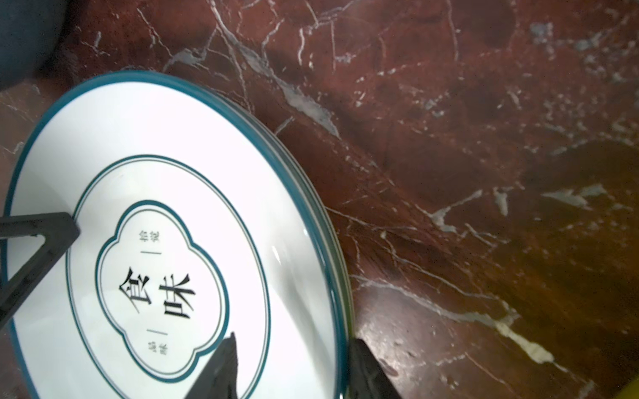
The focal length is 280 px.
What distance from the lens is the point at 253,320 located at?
0.410ft

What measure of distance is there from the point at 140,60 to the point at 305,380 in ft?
0.567

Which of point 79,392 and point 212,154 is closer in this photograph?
point 212,154

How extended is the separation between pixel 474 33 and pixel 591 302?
102mm

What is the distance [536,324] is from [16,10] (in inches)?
10.24

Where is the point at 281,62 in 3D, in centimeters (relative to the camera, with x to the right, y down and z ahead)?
(-1.8, -6.0, 13.1)

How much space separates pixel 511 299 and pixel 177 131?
0.150m

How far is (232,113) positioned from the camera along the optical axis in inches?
4.15

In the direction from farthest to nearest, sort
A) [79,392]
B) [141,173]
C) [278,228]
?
[79,392]
[141,173]
[278,228]

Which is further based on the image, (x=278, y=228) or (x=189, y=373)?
(x=189, y=373)

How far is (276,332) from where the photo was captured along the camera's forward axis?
119 mm

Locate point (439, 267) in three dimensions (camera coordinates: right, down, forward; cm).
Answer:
(4.9, 2.6, 12.7)

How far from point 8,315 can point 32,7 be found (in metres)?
0.138

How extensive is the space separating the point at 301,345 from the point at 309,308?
17 millimetres

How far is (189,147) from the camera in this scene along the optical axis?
11.7 centimetres

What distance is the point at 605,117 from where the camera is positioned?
108 millimetres

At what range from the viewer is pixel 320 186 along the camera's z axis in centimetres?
13.4

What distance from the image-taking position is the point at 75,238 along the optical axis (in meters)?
0.146

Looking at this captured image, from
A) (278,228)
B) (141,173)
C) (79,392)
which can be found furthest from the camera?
(79,392)

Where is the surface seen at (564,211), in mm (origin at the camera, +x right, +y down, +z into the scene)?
(88, 4, 114)

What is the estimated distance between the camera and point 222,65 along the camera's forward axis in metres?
0.138

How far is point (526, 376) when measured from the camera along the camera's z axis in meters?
0.124

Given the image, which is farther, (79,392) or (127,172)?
(79,392)
